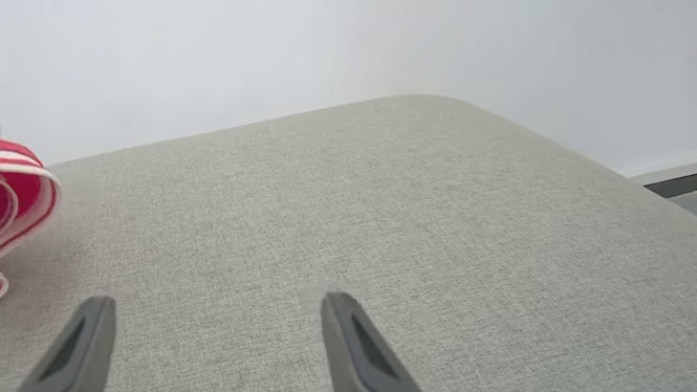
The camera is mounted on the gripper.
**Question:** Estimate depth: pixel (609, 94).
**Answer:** 92.6 centimeters

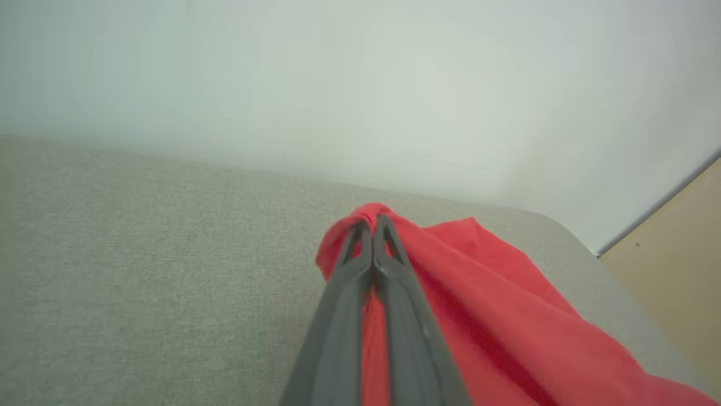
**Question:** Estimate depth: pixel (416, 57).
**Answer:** 47.0 centimeters

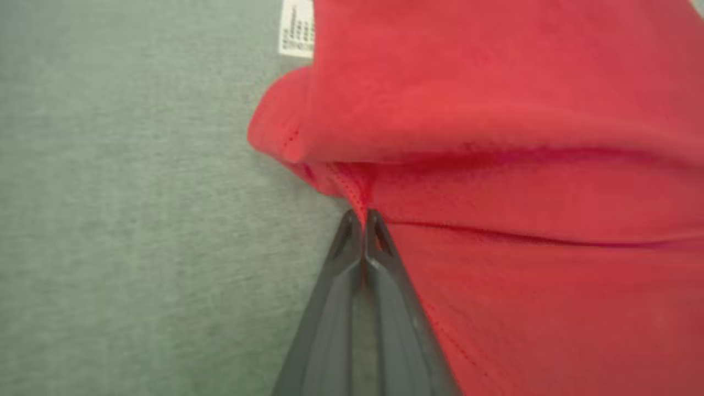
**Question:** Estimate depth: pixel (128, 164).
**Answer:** 9.4 centimeters

